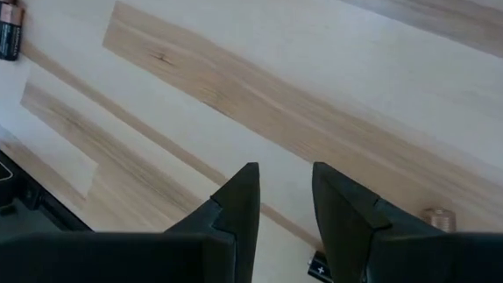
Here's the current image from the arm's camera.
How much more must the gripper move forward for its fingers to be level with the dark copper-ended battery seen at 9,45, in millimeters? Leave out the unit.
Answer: 169
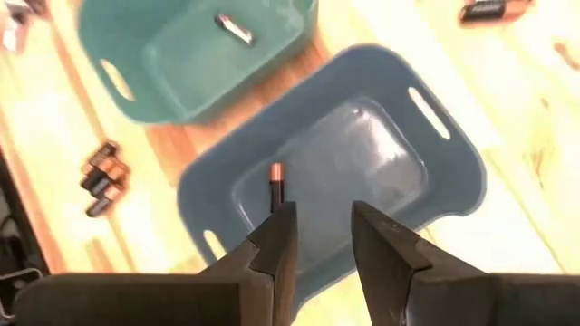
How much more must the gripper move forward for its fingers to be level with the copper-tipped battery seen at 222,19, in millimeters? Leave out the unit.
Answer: 244
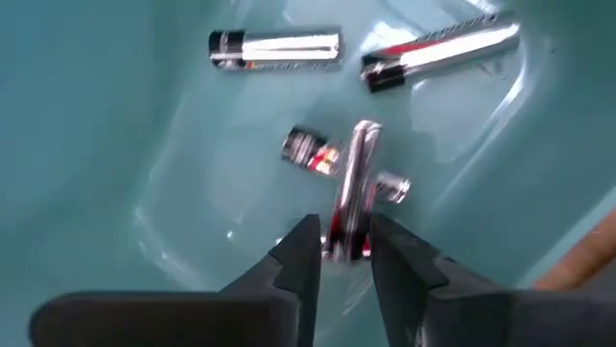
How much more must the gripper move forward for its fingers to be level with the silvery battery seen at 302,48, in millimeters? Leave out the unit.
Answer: 24
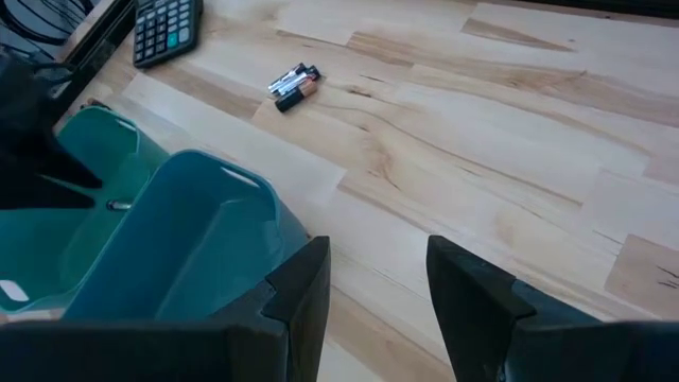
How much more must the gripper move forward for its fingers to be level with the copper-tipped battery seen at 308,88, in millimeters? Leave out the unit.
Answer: 305
